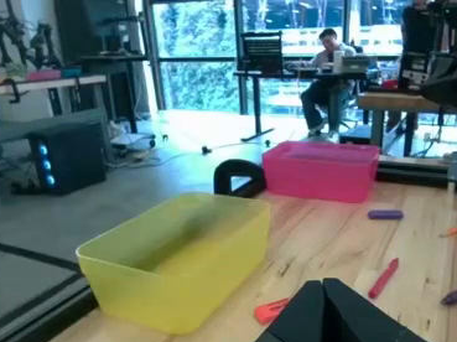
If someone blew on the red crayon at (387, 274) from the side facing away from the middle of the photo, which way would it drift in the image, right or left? Left.
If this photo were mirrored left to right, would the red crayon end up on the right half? No.
